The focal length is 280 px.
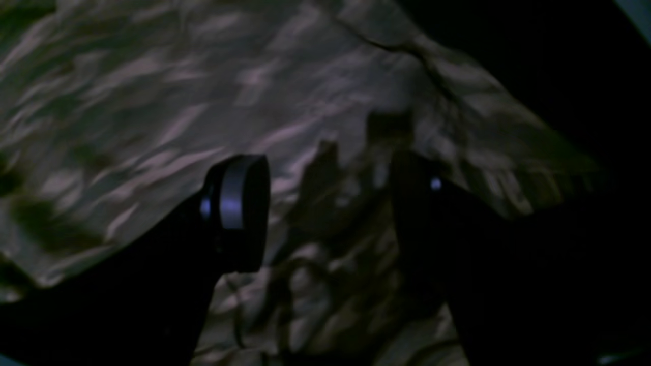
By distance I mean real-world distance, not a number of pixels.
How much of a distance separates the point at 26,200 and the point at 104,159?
66 millimetres

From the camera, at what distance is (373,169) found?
0.860 ft

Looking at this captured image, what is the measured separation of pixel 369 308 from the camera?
25.6 centimetres

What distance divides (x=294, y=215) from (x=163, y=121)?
137mm

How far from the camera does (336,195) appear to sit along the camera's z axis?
0.256 metres

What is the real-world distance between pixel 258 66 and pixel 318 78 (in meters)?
0.055

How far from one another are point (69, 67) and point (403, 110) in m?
0.290

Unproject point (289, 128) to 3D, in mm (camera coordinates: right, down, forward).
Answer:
(-33, -50, 252)

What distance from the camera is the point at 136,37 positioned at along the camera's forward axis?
0.234 metres

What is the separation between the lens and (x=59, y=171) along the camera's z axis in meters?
0.222

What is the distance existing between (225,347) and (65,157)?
20.4 centimetres

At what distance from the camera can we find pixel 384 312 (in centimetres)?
25.8

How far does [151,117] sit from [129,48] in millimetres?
62

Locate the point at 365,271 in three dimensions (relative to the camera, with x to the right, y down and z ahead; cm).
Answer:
(3.7, 8.2, 25.7)

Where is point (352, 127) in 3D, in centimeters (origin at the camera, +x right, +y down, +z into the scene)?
(2.5, -5.3, 26.1)

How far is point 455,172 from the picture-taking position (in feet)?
0.886

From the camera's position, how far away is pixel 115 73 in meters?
0.231

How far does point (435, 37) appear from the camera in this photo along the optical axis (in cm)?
27.7
